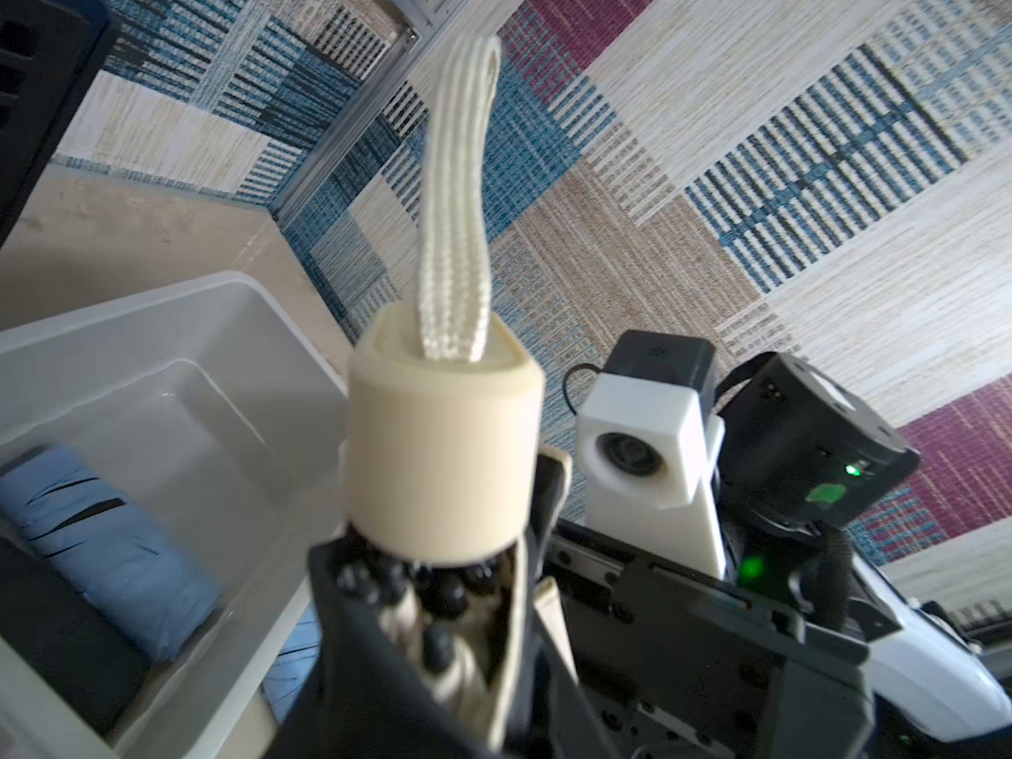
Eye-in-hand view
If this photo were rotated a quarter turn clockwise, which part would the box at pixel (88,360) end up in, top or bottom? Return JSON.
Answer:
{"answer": "top"}
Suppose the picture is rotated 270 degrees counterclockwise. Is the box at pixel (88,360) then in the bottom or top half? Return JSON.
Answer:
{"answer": "top"}
